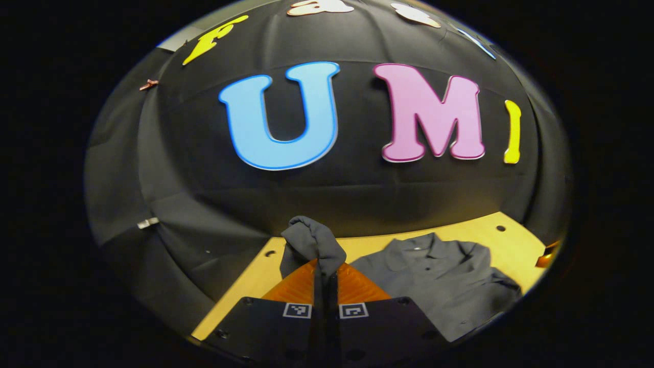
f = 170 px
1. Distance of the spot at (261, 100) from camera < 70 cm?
Yes
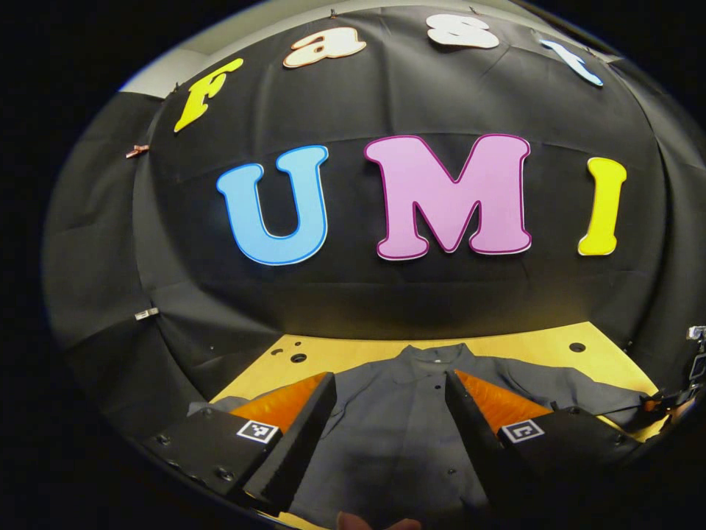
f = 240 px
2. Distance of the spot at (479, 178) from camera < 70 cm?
Yes
